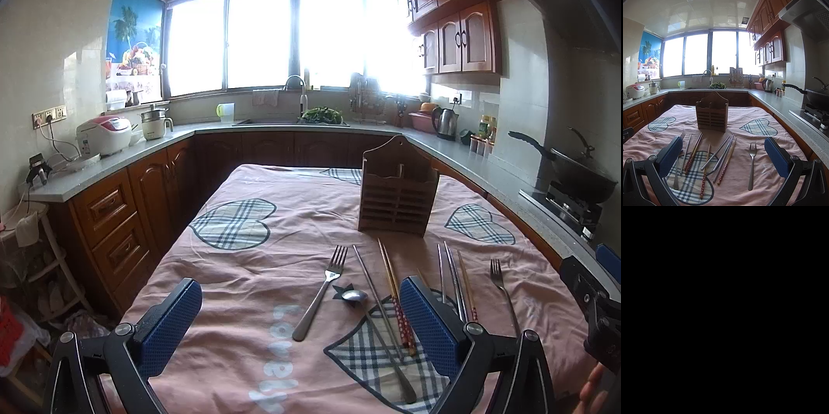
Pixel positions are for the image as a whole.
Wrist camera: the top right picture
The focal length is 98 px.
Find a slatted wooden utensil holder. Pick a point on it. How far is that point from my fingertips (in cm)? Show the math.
Where the fingertips would meet: at (723, 135), depth ≈ 12.9 cm
Slatted wooden utensil holder: at (712, 115), depth ≈ 44.5 cm
Forward = object depth - fingertip depth = 44.5 - 12.9 = 31.6 cm
Right of the fingertips ≈ -4.9 cm
Down from the fingertips ≈ -0.7 cm
Distance = √(forward² + right² + down²) = √(31.6² + (-4.9)² + (-0.7)²) = 32.0 cm
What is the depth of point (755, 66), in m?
1.90
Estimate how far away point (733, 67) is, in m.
2.12
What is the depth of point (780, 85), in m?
1.36
